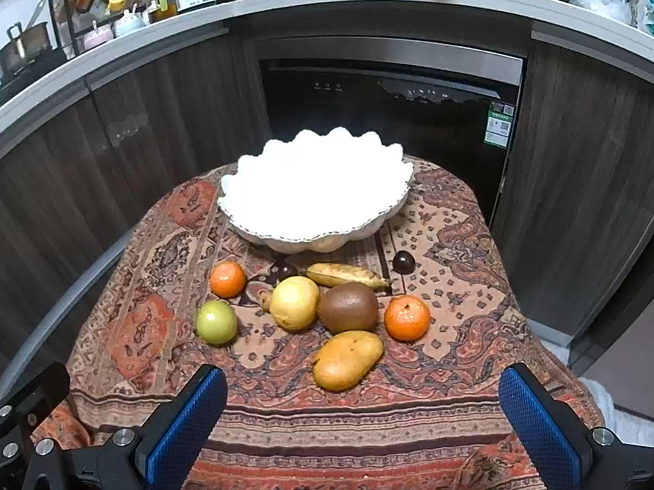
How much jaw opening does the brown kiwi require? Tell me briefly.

About 6.1 cm across.

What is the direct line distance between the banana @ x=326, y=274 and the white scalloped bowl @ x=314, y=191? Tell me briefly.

Around 19.4 cm, point to point.

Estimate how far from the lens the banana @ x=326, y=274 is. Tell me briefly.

38.8 cm or so.

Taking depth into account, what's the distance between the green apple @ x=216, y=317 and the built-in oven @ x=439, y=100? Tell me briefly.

Around 51.2 cm.

